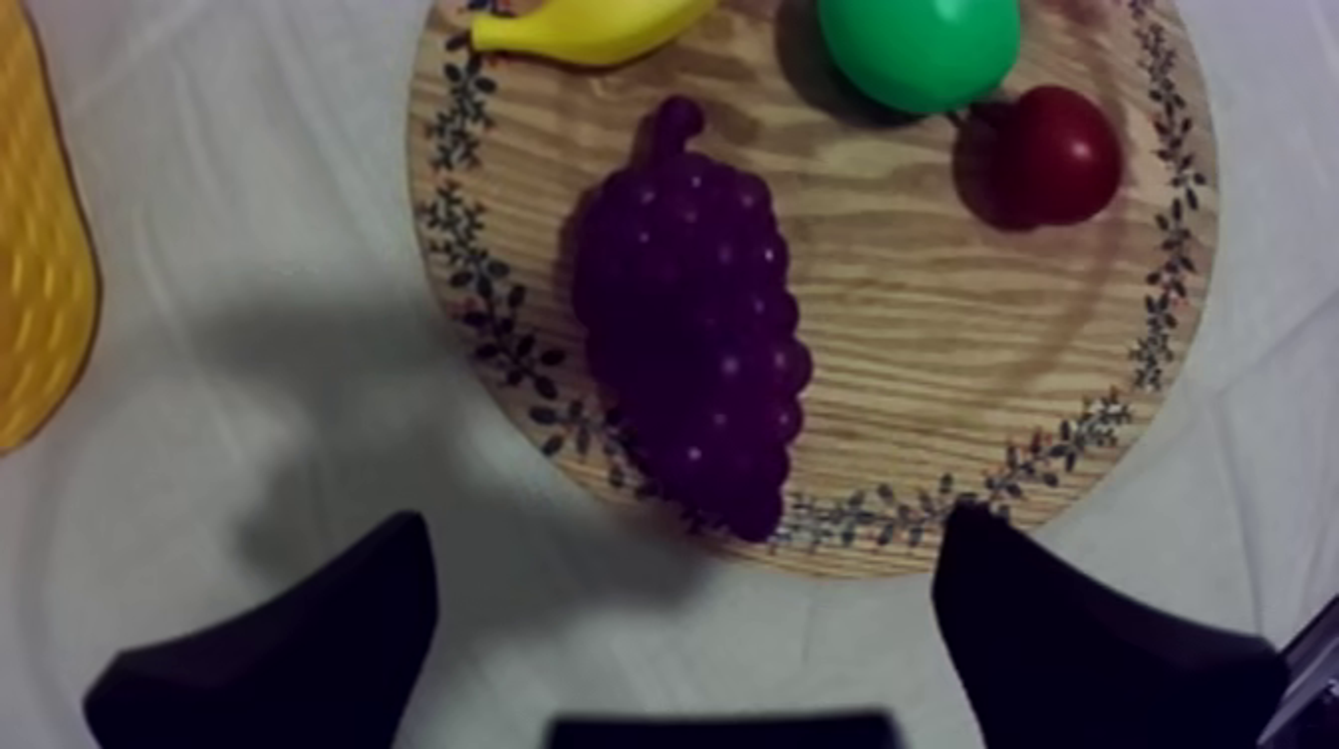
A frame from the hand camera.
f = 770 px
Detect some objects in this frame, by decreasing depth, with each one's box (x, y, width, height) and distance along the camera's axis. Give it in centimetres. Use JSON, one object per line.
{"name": "round wooden plate", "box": [408, 0, 809, 576], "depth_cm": 27.4}
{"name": "red toy fruit", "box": [996, 86, 128, 139], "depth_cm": 22.8}
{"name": "purple grape bunch", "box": [572, 96, 241, 446], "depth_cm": 21.4}
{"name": "yellow plastic object", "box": [0, 0, 100, 452], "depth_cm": 20.0}

